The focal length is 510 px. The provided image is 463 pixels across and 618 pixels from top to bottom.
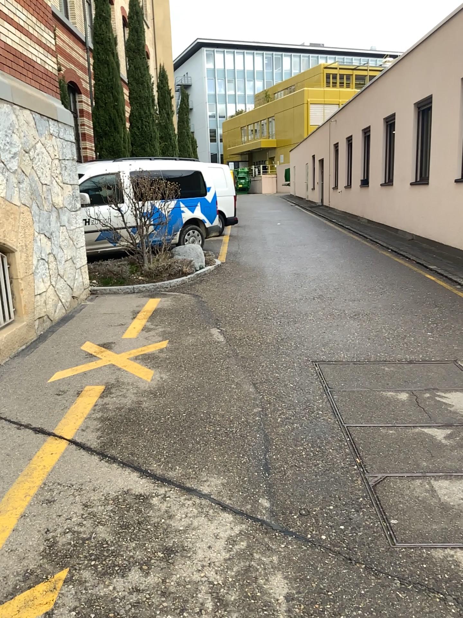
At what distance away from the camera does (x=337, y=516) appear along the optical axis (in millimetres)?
2375

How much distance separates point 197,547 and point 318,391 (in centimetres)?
184

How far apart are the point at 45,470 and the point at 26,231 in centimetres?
277

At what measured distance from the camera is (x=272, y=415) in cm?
340

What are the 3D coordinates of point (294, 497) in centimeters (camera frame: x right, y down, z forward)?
(31, 96, 252)

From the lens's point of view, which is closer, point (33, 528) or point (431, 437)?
point (33, 528)

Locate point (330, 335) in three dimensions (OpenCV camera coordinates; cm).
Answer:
(97, 32, 500)

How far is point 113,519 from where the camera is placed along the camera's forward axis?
2.35m

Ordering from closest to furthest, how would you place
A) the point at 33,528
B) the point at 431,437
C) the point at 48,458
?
the point at 33,528
the point at 48,458
the point at 431,437

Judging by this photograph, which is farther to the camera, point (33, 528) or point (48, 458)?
point (48, 458)

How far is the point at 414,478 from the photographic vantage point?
2.67 meters

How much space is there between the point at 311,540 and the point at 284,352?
7.96 ft

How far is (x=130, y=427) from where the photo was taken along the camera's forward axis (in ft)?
10.6

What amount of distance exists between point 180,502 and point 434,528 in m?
1.16

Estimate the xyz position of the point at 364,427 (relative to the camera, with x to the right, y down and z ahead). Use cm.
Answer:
(84, 78, 321)

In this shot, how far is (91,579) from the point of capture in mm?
1998

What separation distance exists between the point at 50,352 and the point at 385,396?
9.55ft

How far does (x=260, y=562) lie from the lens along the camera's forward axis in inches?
82.4

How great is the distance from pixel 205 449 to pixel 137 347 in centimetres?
193

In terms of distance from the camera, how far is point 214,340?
4938mm

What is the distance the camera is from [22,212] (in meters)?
4.78

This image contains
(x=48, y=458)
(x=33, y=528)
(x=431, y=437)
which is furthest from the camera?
(x=431, y=437)
